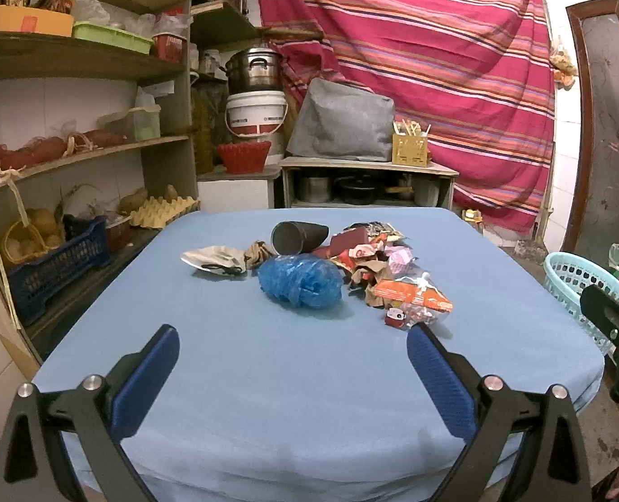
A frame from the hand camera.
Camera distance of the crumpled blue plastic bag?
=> That's 29.8 cm.
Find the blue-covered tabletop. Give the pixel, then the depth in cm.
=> 291,398, 21.6 cm
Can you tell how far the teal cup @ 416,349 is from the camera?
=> I don't see a teal cup.
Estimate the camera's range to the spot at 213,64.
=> I'd say 115.2 cm.
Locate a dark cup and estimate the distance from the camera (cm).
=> 296,237, 40.8 cm
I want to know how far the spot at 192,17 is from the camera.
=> Approximately 65.0 cm.
